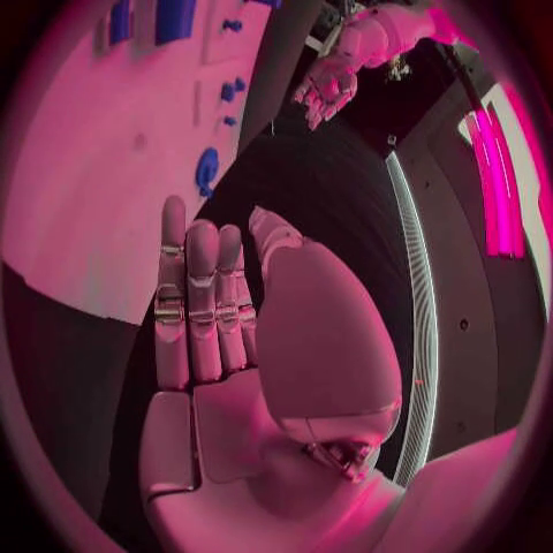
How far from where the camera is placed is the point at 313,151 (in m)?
1.26

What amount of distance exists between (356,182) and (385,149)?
69.33 inches

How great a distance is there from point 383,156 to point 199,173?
11.160ft

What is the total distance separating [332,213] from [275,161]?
51.4 centimetres

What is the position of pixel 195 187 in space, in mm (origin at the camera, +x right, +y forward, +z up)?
(-148, 260, 135)

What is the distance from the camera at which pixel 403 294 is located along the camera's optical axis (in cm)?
128.1

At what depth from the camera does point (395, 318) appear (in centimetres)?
110.6

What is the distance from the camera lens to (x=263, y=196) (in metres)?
0.88

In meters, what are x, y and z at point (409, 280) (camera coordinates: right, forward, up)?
(1.588, 1.422, -0.043)

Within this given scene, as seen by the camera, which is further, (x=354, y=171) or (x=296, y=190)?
(x=354, y=171)

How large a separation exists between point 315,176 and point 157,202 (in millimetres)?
1224

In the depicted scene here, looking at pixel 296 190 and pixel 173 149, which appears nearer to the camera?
pixel 173 149

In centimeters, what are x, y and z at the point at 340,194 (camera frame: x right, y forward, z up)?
(58.2, 121.9, 56.7)

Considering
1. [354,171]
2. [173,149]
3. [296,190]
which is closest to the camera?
[173,149]

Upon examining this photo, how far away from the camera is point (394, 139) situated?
6.328 ft

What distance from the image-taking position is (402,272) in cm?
137.7

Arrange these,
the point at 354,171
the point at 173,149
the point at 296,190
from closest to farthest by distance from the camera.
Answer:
the point at 173,149 → the point at 296,190 → the point at 354,171

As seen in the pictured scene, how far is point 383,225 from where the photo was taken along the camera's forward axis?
1.43 meters

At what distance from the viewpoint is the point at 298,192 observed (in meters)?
1.01

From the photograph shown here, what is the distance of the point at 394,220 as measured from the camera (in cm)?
163.7

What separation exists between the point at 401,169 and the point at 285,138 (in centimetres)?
224.8

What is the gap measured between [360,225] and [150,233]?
1422mm

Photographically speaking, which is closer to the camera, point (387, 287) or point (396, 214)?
point (387, 287)
